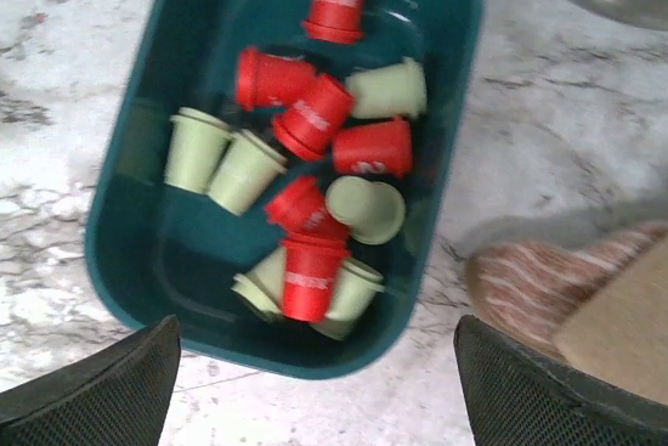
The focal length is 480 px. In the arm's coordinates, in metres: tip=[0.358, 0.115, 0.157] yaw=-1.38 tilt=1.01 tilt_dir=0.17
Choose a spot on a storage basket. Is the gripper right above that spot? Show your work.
Storage basket: at (128, 230)
Going straight down, the gripper lands at: (311, 336)
Error right in the picture ≈ -0.099 m
Error up in the picture ≈ 0.057 m
Picture right, in the arm's axes = (cos(yaw), sin(yaw)) = (cos(-1.38), sin(-1.38)) = (0.190, -0.982)
Picture up, in the arm's axes = (-sin(yaw), cos(yaw)) = (0.982, 0.190)
Move = error right * picture right + error up * picture up = -0.099 * (0.190, -0.982) + 0.057 * (0.982, 0.190) = (0.037, 0.108) m
Target = tip + move = (0.358, 0.115) + (0.037, 0.108) = (0.395, 0.223) m
Distance to move = sqrt(0.037^2 + 0.108^2) = 0.114 m
Lined up (within 0.02 m)? 0.114 >= 0.02, so no
